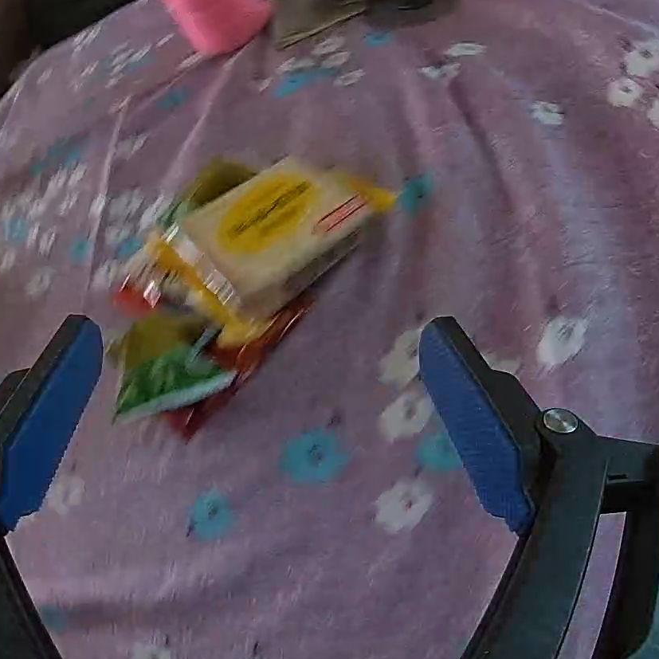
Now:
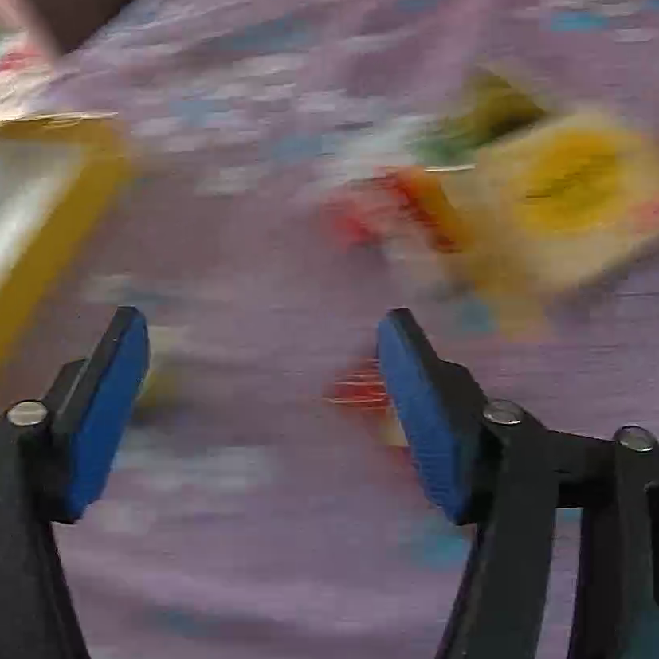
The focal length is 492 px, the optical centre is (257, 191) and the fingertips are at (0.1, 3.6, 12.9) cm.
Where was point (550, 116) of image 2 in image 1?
[255, 173]
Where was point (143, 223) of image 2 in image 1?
out of view
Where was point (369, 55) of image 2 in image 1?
[137, 154]
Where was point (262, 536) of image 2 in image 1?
[85, 541]
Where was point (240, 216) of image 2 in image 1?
[42, 312]
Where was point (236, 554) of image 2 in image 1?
[69, 558]
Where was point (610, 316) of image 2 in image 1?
[315, 317]
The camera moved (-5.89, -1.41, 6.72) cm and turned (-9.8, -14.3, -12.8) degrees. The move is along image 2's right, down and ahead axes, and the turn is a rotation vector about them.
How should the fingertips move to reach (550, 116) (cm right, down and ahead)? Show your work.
Same point in image 1: (255, 173)
Lens distortion: too large to triangulate
Depth by eye: about 18.5 cm
Right of the camera: about 12.7 cm
Down from the camera: about -3.2 cm
From the fingertips = (right, down, depth) - fingertips = (12.7, -3.2, 18.5) - (0.1, 3.6, 12.9) = (12.6, -6.8, 5.6) cm
Between the fingers? no
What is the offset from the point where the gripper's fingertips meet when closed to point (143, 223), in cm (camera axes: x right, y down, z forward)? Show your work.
Same point in image 1: out of view, so can't triangulate
Depth by eye: about 29.7 cm
Right of the camera: about -7.1 cm
Down from the camera: about 2.0 cm
From the fingertips = (right, down, depth) - fingertips = (-7.1, 2.0, 29.7) - (0.1, 3.6, 12.9) = (-7.2, -1.6, 16.8) cm
Between the fingers? no
